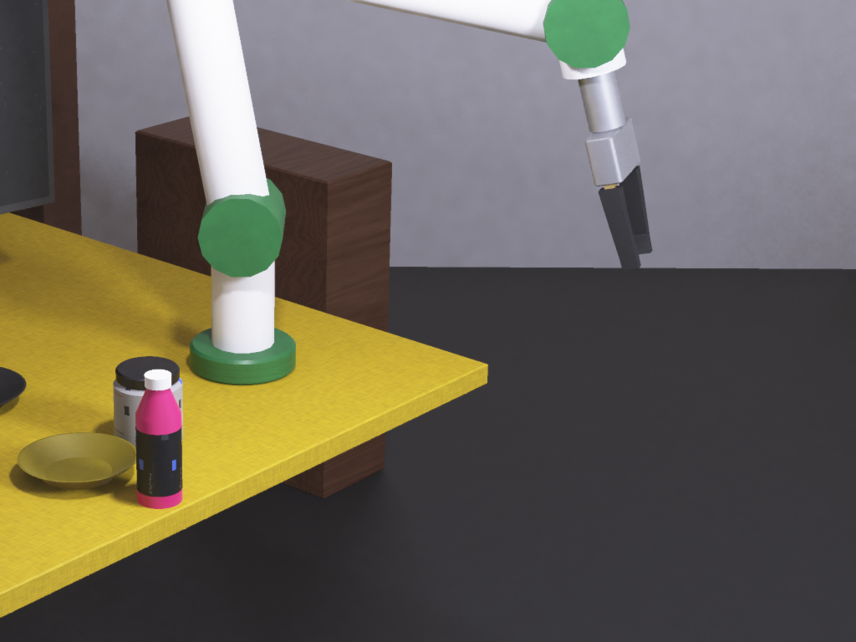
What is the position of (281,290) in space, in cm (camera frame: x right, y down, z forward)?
(-28.8, -6.0, 409.3)

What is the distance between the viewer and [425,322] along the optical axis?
5.126 metres

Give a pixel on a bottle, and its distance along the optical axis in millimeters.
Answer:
[159, 444], 2331 millimeters

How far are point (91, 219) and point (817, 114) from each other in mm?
1906

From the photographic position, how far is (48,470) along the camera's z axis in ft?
7.996

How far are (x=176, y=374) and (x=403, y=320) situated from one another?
266.1cm

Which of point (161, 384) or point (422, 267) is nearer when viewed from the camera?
point (161, 384)

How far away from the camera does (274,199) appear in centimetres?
268.7

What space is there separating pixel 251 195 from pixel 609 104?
0.468 meters

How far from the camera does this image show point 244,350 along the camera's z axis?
2.713 metres

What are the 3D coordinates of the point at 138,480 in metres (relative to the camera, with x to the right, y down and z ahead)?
(-0.328, 0.180, 2.361)

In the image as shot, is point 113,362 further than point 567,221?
No

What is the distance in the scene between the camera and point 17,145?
2.842m

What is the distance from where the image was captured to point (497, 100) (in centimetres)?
535.9

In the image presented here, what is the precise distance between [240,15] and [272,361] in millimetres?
2671

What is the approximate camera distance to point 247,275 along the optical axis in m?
2.658

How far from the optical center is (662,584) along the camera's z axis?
388.7 centimetres

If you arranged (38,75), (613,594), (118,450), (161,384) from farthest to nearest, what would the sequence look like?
(613,594)
(38,75)
(118,450)
(161,384)
